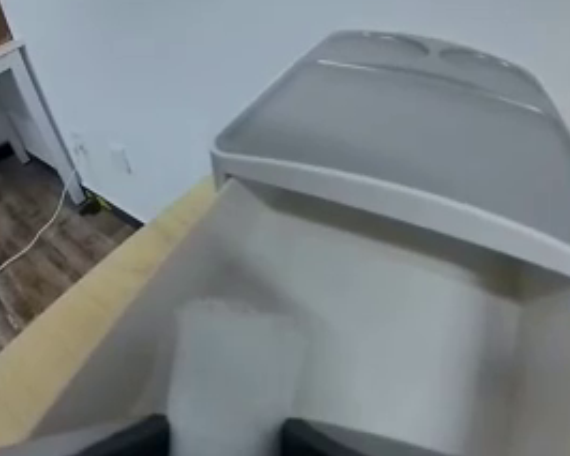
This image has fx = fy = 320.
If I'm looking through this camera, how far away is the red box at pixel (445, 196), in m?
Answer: no red box in this image
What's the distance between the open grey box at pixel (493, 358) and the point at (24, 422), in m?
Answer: 0.27 m
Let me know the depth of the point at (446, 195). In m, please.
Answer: 0.13 m
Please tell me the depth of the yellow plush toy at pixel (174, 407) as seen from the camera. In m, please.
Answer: no yellow plush toy in view
